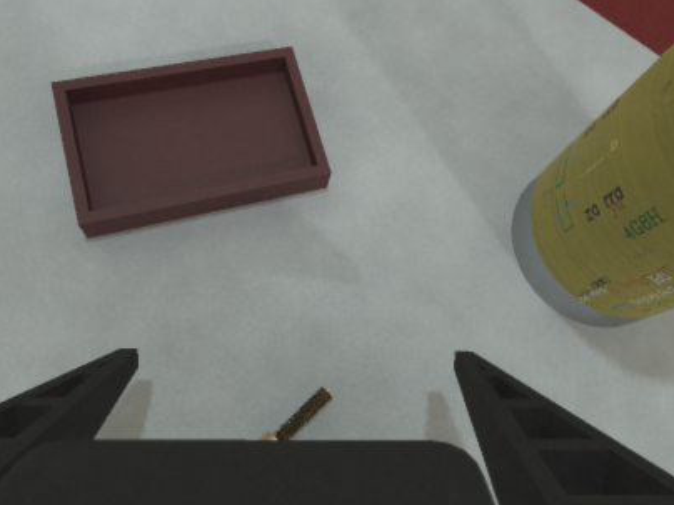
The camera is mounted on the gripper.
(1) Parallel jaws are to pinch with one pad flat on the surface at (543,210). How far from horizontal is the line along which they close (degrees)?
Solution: 0°.
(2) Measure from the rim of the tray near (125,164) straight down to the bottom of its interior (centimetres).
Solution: 0.8 cm.
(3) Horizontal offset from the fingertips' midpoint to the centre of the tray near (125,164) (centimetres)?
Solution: 7.7 cm.
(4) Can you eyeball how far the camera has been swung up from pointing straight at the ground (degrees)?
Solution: 19°.
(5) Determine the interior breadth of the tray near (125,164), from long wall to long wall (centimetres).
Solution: 3.9 cm.
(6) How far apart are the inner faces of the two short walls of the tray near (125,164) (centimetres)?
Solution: 6.6 cm.
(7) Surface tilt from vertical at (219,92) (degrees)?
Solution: 90°.
